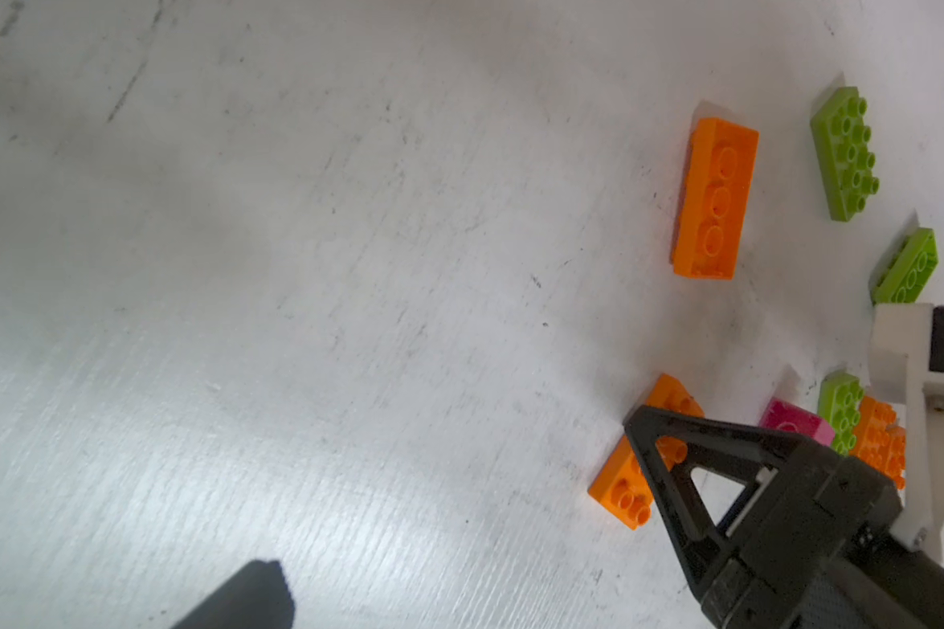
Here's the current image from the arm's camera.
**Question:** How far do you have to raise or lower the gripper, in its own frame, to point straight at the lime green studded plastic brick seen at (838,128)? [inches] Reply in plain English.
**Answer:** The up/down offset of the lime green studded plastic brick seen at (838,128) from the tool axis, in the gripper's frame, is 1.2 in up.

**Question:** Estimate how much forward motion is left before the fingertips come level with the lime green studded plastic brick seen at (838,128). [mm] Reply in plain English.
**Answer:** The forward offset of the lime green studded plastic brick seen at (838,128) from the gripper's fingertips along the gripper's pointing direction is 222 mm.

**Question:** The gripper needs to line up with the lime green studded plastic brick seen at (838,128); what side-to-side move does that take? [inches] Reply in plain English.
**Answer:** In the left-right direction, the lime green studded plastic brick seen at (838,128) is displaced from the claw by 5.9 in to the right.

